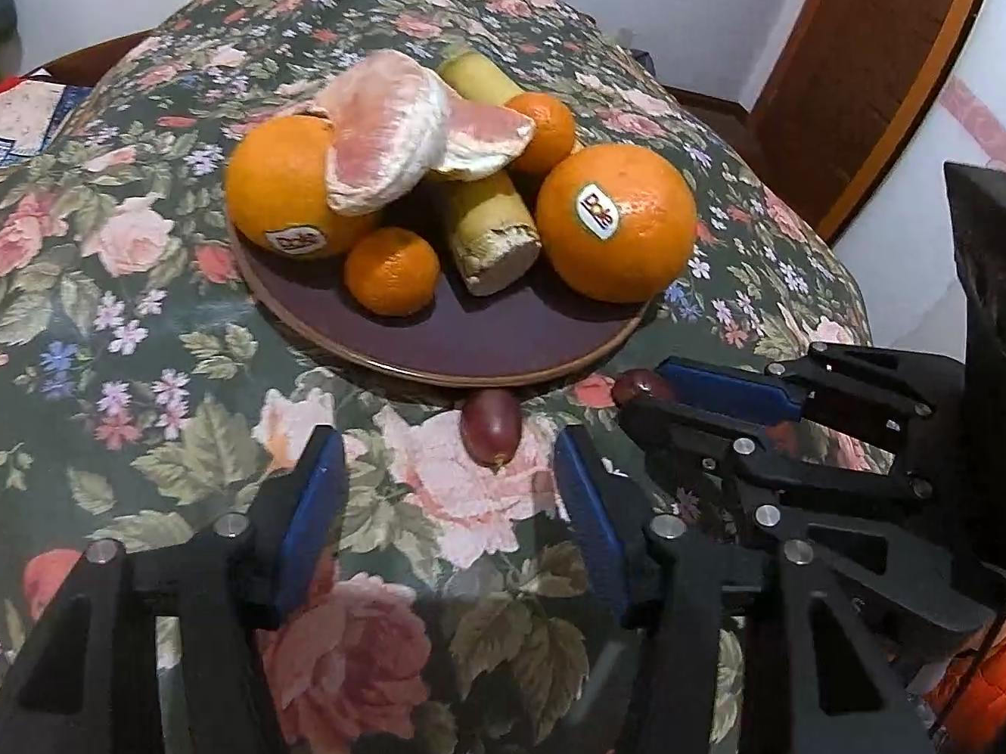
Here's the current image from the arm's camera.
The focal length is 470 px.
Plotting raw top-origin pixel (x, y) centers on a standard y-up chart, which point sits nearer the chart's top, the small dark red fruit at (490, 418) or the large orange at (612, 210)?
Options: the large orange | the small dark red fruit
Answer: the small dark red fruit
Sorting by position in the frame with the highest in the image listed first, which of the large orange at (612, 210) or the small dark red fruit at (490, 418) comes first?
Options: the small dark red fruit | the large orange
Answer: the large orange
